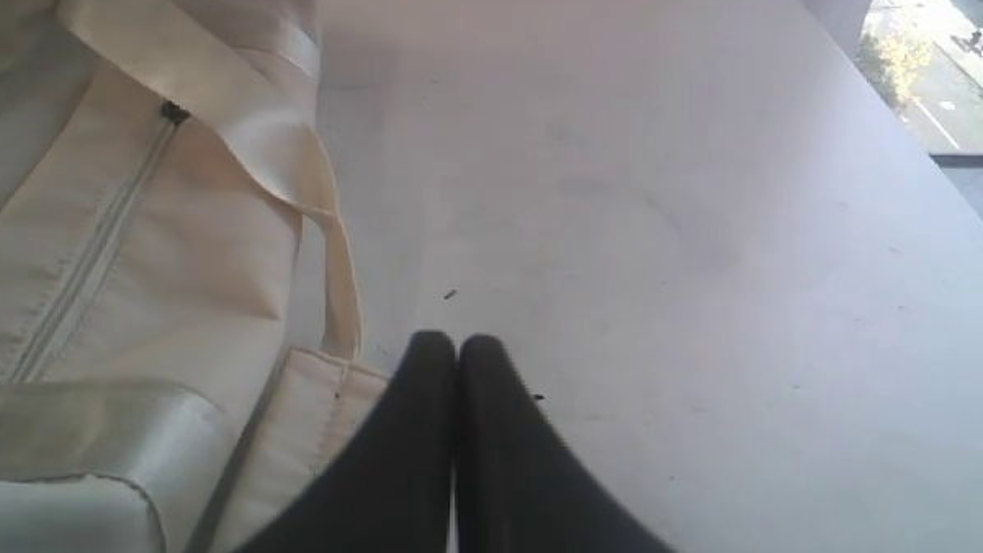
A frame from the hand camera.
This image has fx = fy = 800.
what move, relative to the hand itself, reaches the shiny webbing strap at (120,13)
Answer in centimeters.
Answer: 13.9 cm to the left; 1.8 cm up; 24.4 cm forward
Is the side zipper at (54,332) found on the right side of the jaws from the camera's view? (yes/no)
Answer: no
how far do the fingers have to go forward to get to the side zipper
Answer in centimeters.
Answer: 11.3 cm
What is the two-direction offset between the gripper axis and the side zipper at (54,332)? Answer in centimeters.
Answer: 11.9 cm to the left; 5.6 cm down
